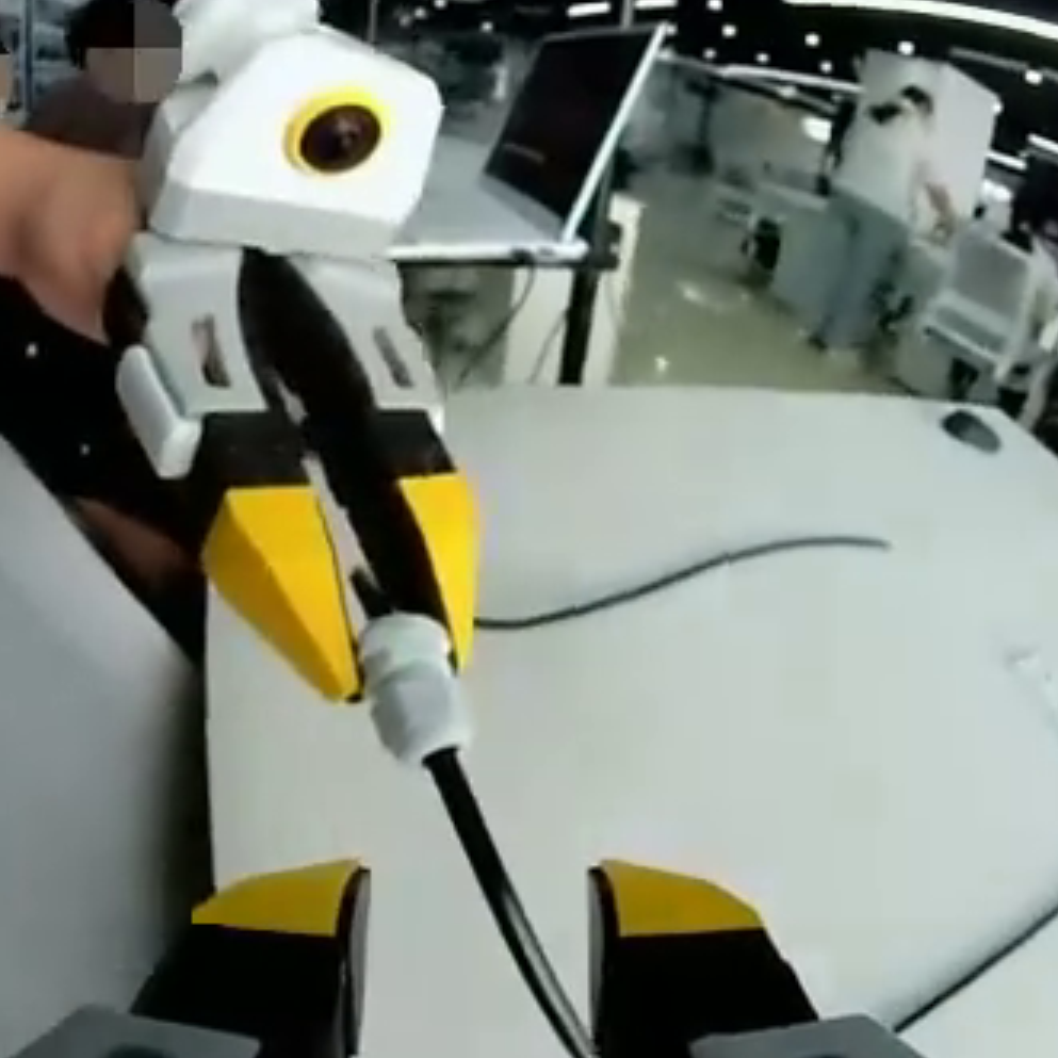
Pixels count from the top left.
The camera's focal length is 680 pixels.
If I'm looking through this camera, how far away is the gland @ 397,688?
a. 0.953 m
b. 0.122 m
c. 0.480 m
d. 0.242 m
b. 0.122 m
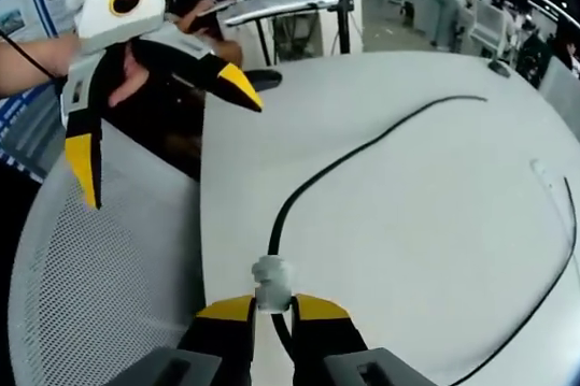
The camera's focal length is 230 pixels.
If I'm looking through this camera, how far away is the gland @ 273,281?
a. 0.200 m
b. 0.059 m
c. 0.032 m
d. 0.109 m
d. 0.109 m
